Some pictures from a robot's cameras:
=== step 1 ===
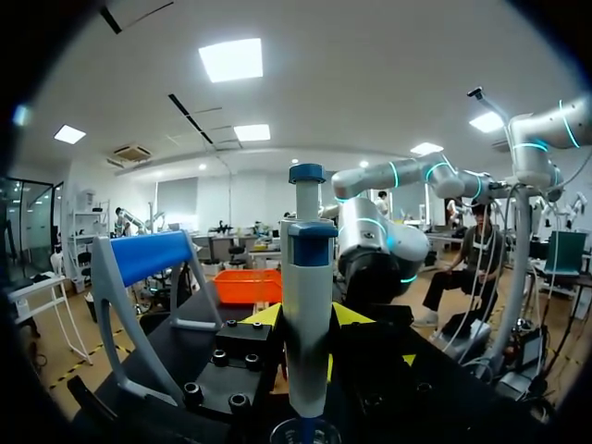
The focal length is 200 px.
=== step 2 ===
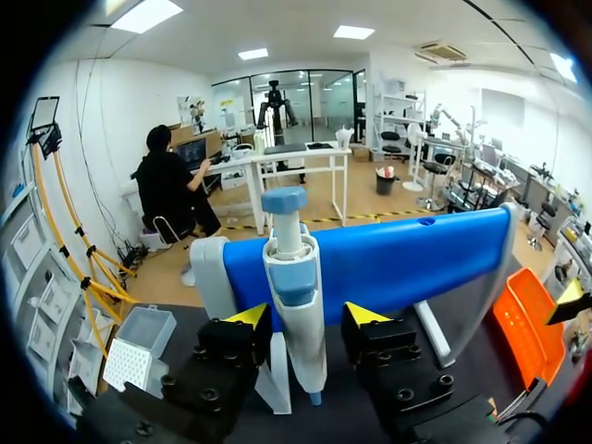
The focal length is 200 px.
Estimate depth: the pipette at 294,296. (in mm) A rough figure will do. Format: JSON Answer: {"estimate_mm": 72}
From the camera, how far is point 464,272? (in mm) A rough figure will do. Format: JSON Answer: {"estimate_mm": 129}
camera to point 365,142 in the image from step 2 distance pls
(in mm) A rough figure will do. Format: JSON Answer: {"estimate_mm": 4396}
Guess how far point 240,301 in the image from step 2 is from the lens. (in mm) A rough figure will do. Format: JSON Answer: {"estimate_mm": 117}
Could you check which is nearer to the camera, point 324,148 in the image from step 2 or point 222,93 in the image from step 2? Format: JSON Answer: {"estimate": "point 324,148 in the image from step 2"}
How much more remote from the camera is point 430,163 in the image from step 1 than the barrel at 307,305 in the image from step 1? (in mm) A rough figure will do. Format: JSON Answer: {"estimate_mm": 532}
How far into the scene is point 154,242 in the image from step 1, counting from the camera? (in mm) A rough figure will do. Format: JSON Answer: {"estimate_mm": 274}
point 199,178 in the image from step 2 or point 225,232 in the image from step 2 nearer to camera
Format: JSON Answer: {"estimate": "point 199,178 in the image from step 2"}
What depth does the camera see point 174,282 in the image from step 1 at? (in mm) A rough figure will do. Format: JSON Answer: {"estimate_mm": 417}
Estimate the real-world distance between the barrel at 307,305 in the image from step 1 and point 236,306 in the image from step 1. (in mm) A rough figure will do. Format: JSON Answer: {"estimate_mm": 615}
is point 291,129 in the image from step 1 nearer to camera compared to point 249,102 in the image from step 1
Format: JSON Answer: {"estimate": false}
